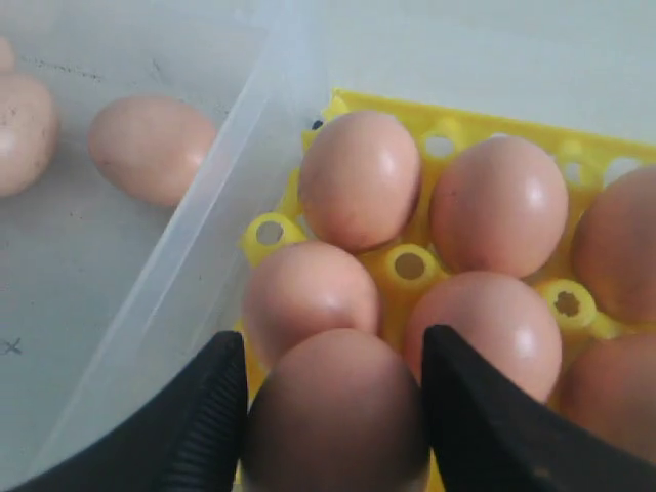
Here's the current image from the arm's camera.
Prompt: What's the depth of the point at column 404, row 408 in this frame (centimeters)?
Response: 9.9

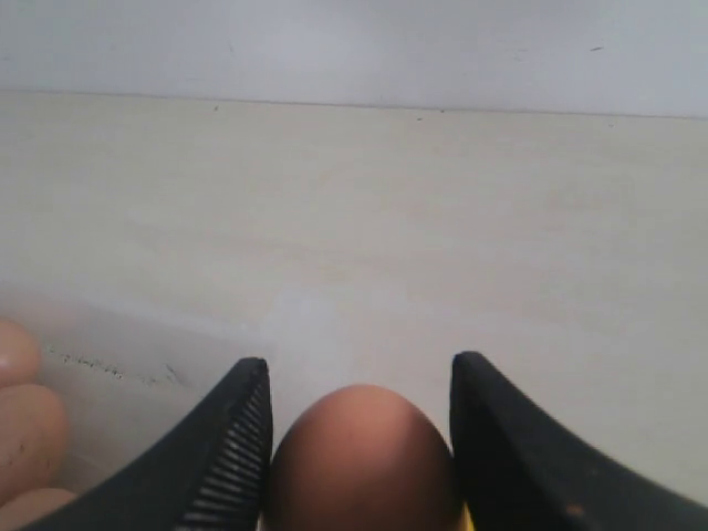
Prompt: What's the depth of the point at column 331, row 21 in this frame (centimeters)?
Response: 35.7

